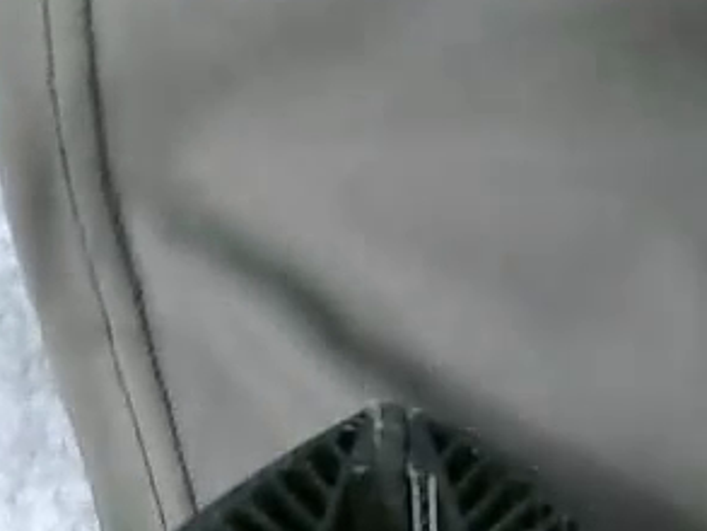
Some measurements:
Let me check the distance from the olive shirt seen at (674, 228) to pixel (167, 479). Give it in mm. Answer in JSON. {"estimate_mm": 101}
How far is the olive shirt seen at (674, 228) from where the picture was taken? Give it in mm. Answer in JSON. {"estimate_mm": 170}
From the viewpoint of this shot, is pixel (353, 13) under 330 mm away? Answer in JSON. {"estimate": true}
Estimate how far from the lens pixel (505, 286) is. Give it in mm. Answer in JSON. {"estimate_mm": 179}
